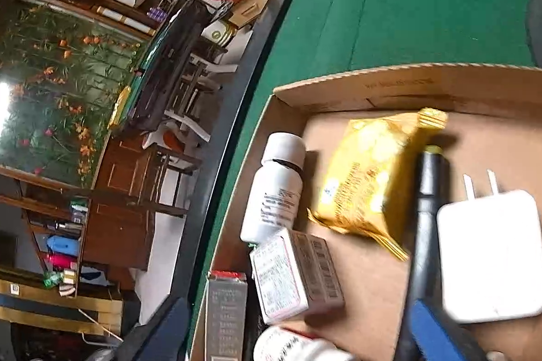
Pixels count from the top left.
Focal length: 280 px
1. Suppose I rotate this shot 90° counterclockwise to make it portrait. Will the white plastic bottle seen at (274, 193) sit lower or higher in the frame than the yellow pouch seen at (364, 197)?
Lower
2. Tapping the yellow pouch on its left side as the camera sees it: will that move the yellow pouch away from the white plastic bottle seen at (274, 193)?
Yes
